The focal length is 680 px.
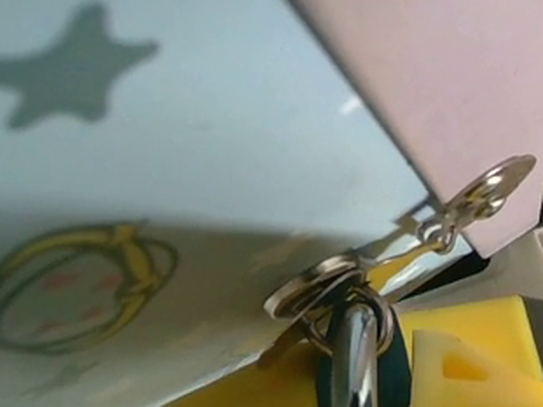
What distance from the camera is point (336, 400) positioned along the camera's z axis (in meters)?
0.073

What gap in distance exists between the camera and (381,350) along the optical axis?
0.257ft

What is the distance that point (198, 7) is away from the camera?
0.038 m

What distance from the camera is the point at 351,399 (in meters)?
0.072

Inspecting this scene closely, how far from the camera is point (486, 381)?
0.079 m

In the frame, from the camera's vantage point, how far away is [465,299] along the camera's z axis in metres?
0.204

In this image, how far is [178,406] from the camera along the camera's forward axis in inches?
3.10

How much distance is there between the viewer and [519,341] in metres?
0.121
